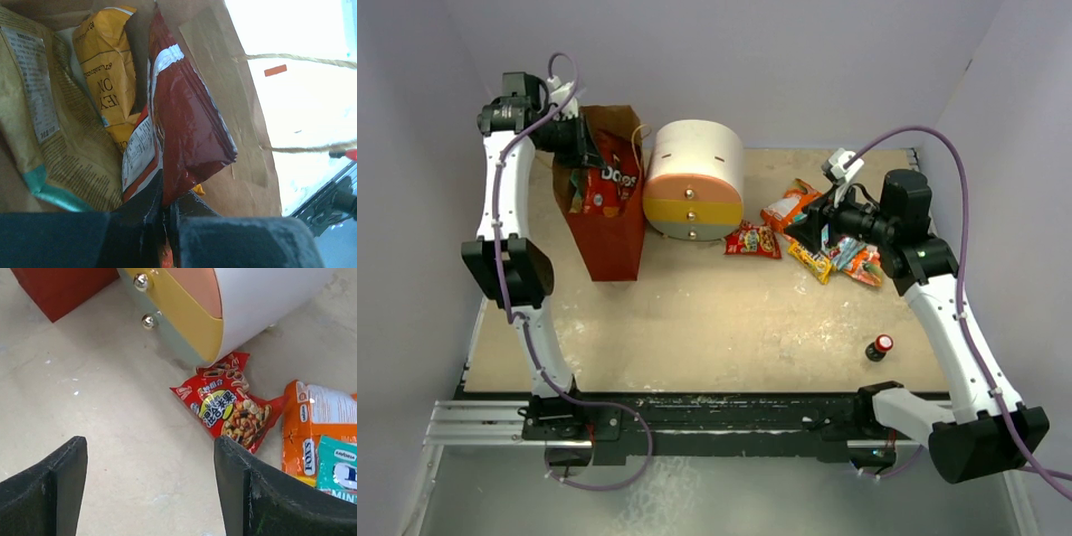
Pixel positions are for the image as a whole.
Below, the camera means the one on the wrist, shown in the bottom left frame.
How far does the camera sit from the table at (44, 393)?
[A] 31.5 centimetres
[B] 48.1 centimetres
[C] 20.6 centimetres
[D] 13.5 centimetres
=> B
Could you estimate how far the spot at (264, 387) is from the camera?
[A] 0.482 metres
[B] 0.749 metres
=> A
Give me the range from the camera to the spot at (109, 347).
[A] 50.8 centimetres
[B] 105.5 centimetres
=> A
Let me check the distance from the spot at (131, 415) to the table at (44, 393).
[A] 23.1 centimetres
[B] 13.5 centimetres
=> B
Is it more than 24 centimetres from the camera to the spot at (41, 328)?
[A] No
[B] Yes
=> B
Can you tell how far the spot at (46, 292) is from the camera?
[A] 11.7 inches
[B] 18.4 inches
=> B
